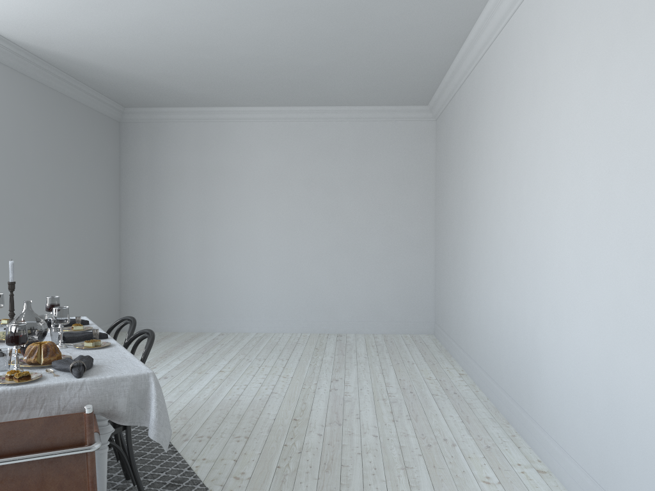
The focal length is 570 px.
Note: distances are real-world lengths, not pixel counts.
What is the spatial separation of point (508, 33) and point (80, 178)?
546cm

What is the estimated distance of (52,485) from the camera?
1.98m

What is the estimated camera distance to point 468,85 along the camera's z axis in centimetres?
607

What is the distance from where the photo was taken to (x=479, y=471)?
136 inches

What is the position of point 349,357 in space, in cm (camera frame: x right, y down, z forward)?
(26, 133, 678)

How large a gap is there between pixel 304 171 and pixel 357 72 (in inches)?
86.2

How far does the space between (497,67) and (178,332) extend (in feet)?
19.3

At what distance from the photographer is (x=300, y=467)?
351 cm

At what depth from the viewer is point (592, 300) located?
295 centimetres

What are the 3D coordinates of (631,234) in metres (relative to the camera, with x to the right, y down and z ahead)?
(1.36, -0.05, 2.55)

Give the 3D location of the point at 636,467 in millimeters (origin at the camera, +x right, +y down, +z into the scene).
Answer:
(1355, 973, 2491)

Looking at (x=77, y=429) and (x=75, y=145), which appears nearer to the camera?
(x=77, y=429)

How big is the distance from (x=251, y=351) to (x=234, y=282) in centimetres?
166

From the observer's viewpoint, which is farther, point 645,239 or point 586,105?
point 586,105

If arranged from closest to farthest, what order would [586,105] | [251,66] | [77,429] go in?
1. [77,429]
2. [586,105]
3. [251,66]

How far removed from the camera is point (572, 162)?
10.5 ft

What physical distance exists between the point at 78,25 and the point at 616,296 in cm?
492

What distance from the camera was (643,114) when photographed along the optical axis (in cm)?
244

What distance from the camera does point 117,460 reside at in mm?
3249

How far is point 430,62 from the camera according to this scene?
620 cm

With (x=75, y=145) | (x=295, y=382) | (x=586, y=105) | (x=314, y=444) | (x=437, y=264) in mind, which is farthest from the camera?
(x=437, y=264)

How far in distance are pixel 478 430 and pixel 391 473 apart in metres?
1.06

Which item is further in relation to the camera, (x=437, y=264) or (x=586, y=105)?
(x=437, y=264)
